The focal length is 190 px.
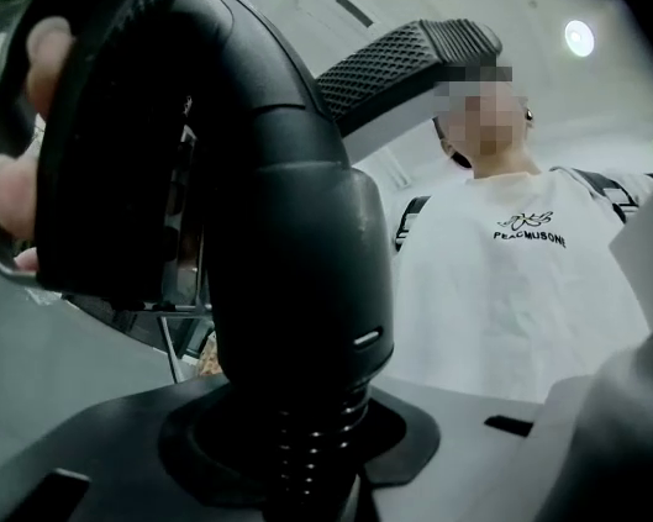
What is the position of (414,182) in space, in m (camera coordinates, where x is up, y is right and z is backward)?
(1.725, 1.927, -3.876)

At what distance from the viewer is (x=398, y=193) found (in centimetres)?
399.8

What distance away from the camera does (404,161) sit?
3.796m

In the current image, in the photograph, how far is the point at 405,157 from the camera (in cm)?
375.1

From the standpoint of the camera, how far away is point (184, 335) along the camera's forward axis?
6.006 feet

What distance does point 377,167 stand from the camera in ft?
12.789

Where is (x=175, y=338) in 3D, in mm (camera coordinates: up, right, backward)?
(-961, -1866, -1771)

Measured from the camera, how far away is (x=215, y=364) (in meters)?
1.625

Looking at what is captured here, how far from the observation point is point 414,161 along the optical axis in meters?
3.757

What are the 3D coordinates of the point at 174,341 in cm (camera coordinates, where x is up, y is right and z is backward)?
(-99.2, -187.9, -175.5)

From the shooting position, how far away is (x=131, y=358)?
1125mm

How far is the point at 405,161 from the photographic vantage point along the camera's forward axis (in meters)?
3.795
